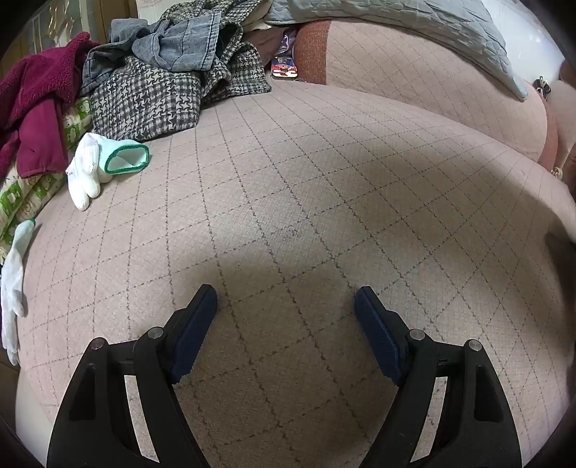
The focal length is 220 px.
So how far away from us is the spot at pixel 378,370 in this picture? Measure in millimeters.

93 millimetres.

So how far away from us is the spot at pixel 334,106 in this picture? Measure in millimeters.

319 millimetres.

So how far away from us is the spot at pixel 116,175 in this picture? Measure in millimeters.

235 millimetres.

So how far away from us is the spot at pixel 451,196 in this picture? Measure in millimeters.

177 millimetres.

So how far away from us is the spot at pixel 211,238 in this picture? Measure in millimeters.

157 millimetres.

